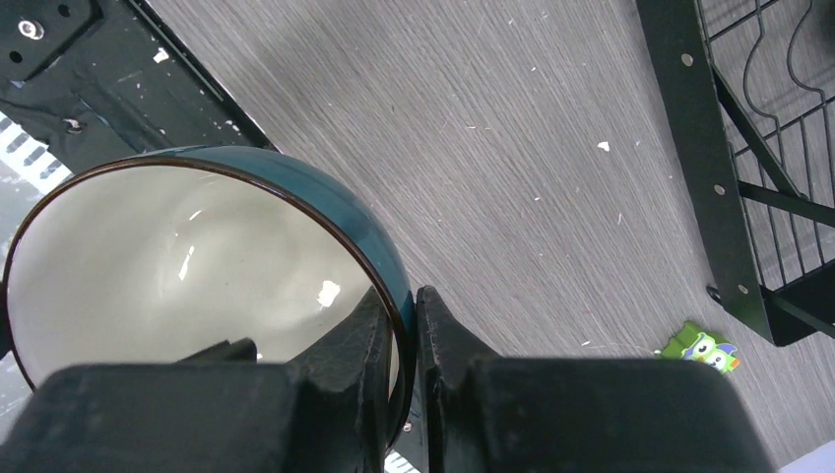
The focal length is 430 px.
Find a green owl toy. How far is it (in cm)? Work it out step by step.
Location: (700, 345)
Opposite edges: (670, 338), (731, 354)
Apparent size = √((731 − 670)² + (354 − 338)²) = 63 px
Real size ≈ 5.9 cm
Depth = focal length × real size ÷ apparent size = 430 × 5.9 ÷ 63 = 40.3 cm
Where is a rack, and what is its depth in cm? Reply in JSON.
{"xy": [743, 51], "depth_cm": 30.5}
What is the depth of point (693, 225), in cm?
36.1
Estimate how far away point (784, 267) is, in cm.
39.4
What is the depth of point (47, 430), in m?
0.03
